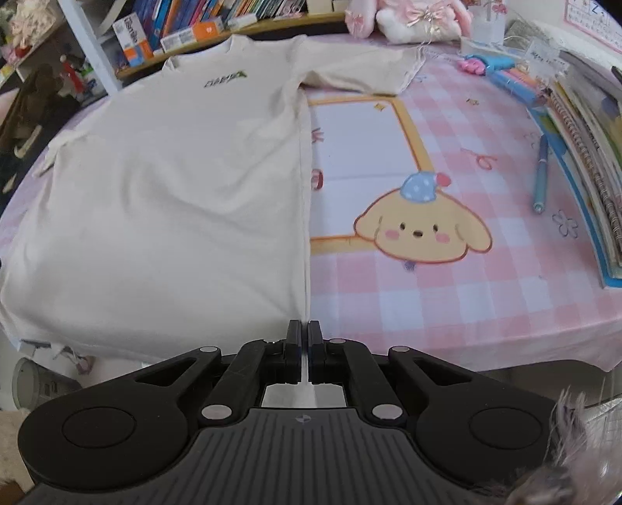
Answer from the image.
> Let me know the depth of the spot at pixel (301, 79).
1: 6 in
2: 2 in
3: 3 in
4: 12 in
4
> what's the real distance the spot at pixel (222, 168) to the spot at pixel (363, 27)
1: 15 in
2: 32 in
1
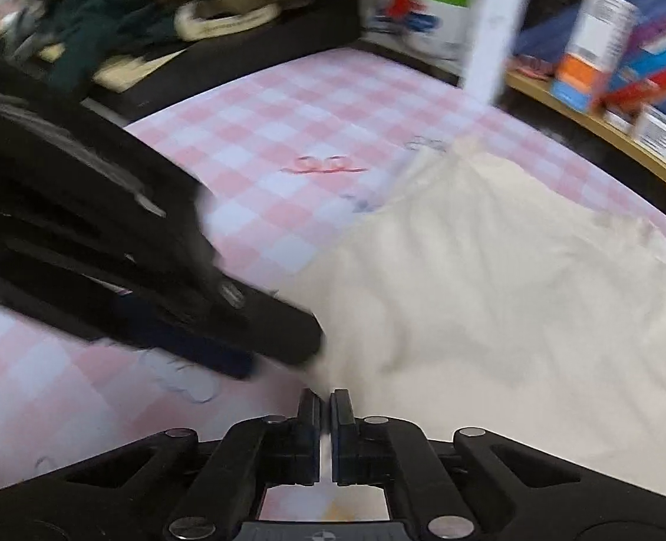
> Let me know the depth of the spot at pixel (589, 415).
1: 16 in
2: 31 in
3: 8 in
3
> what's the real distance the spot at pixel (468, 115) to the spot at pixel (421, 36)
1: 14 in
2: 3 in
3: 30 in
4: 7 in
4
